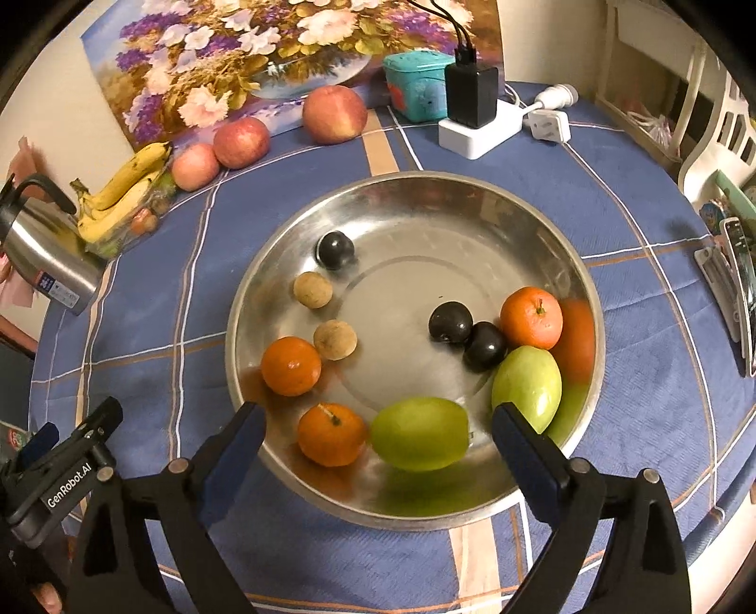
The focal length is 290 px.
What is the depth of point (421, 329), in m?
0.183
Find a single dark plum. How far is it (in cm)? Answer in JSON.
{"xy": [336, 251], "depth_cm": 19.6}
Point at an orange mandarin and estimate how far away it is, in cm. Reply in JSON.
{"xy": [532, 318], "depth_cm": 14.1}
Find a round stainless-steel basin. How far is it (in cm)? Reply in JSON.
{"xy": [593, 302], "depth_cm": 13.5}
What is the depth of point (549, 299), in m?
0.143
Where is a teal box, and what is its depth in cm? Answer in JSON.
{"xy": [416, 85], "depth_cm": 23.8}
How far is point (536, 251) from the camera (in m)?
0.172
